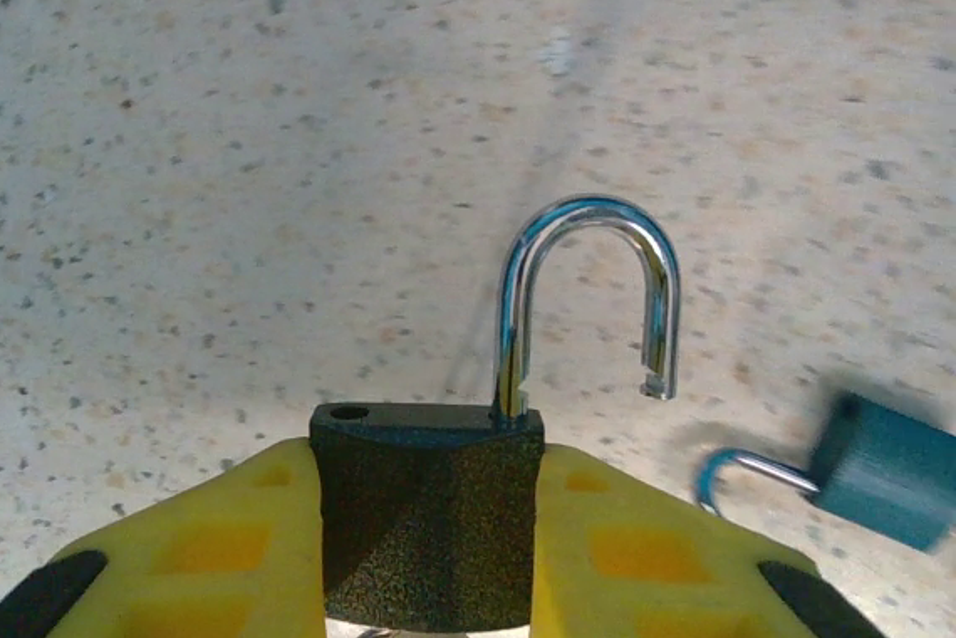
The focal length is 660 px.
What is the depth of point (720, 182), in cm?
14.0
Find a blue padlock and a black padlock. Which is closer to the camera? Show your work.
Blue padlock: pixel (884, 469), depth ≈ 12.7 cm
Black padlock: pixel (426, 504), depth ≈ 8.3 cm
Comparison: 8.3 < 12.7
Closer: black padlock
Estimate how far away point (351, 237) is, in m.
0.146
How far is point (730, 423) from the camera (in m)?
0.140
